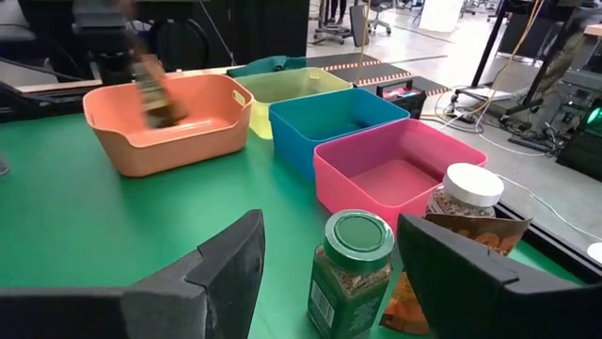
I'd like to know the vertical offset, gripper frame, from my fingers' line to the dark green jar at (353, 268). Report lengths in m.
Seen from the wrist camera, the dark green jar at (353, 268) sits off the gripper axis vertically, at 0.065 metres down.

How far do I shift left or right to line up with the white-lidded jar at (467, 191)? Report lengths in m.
Taken left-right from the claw, the white-lidded jar at (467, 191) is located 0.118 metres right.

